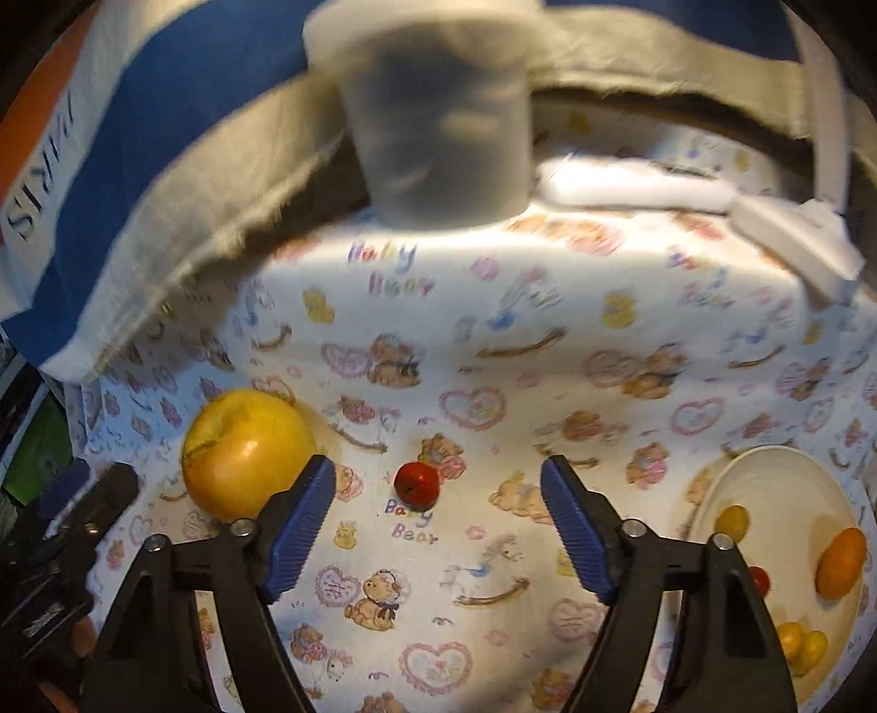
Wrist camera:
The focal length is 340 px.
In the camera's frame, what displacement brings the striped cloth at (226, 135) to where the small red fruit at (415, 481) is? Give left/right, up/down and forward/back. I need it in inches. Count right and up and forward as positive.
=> (+2.8, -6.1, +3.8)
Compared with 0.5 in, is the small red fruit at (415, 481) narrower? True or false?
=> false
